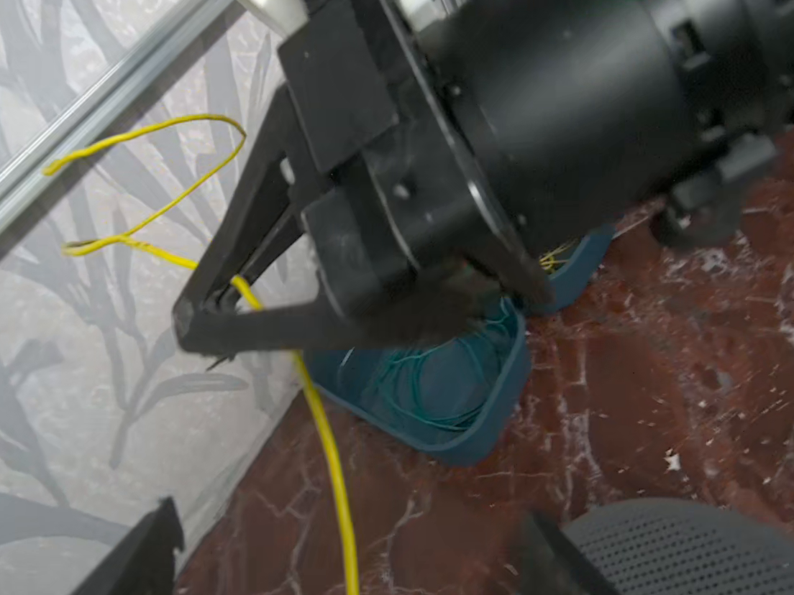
**With the camera turning rightward, would whatever is at the centre of the current view leave the shot later or earlier than the grey perforated spool at (725, 585)?**
earlier

**Starting at the middle of the photo, does the path to the grey perforated spool at (725, 585) head away from or towards the left border?**
away from

